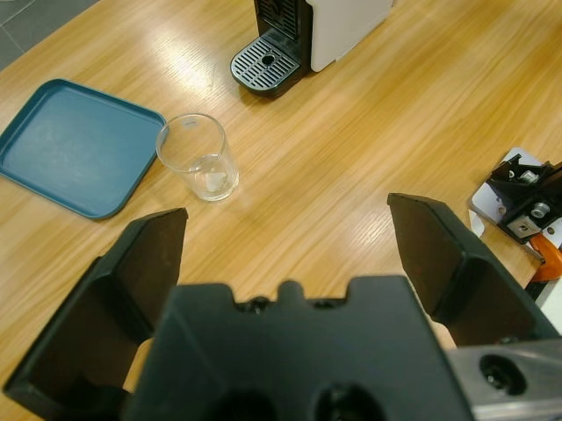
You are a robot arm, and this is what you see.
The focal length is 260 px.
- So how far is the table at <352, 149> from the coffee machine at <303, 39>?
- 0.151 m
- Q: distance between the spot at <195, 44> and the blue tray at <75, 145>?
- 0.239 m
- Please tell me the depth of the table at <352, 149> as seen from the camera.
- 0.353 m
